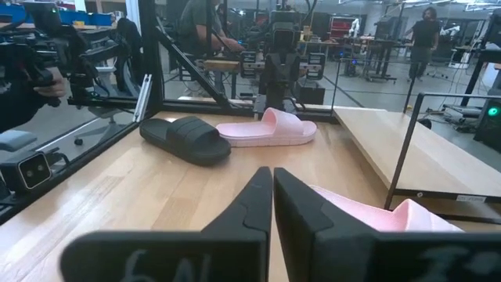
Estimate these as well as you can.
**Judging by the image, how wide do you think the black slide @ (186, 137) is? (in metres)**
Roughly 0.087 m.

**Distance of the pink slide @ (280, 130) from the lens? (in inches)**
Roughly 22.2 in.

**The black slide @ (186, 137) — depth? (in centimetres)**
Roughly 47.5 cm.

